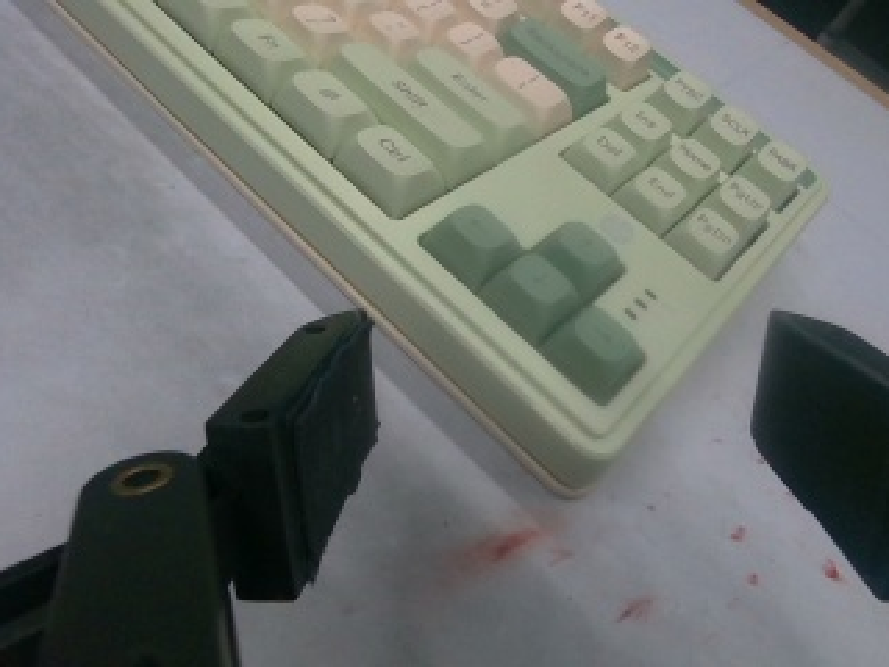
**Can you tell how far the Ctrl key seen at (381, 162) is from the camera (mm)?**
143 mm

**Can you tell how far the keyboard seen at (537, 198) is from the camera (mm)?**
162 mm

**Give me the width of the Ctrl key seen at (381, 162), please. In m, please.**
0.022 m

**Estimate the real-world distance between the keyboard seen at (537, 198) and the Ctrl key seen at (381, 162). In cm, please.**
4.2 cm

